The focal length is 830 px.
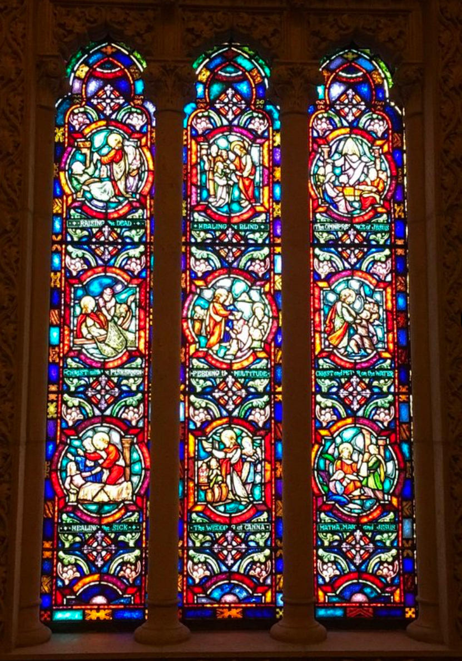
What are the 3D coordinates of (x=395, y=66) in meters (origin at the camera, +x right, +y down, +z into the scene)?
(1.07, -1.72, 5.38)

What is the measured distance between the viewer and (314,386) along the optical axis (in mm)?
5176

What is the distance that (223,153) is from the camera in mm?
5391

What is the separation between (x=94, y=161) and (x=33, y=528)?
2.33 m

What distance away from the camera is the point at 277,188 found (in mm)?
5375

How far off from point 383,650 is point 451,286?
84.0 inches

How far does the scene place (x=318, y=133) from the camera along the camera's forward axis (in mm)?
5461

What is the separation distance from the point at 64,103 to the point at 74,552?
285 centimetres

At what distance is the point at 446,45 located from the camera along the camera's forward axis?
511cm

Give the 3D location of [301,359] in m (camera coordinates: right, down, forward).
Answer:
(0.42, 0.17, 4.98)

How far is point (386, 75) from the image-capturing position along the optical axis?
552 cm

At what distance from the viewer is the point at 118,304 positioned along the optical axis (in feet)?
17.1

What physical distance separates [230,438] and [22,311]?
1462 mm

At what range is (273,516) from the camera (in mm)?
5039

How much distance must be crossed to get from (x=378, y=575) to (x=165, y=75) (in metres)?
3.36

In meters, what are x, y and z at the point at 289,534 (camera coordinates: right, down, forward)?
(0.35, 1.20, 4.86)

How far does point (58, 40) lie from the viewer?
17.0ft

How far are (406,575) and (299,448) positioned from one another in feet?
3.42
